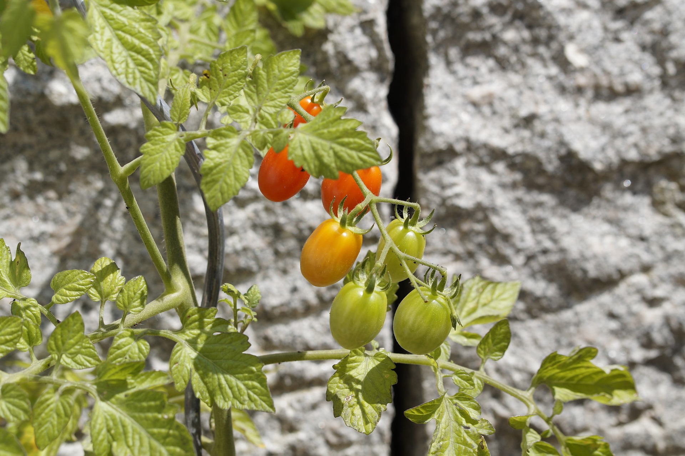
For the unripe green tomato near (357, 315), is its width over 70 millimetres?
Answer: nope
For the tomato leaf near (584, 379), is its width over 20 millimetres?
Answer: yep
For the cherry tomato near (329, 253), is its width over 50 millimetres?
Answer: nope
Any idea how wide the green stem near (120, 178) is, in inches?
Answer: 0.2 inches
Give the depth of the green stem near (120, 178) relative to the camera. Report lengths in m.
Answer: 0.294 metres
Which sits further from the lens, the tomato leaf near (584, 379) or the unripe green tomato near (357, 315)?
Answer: the tomato leaf
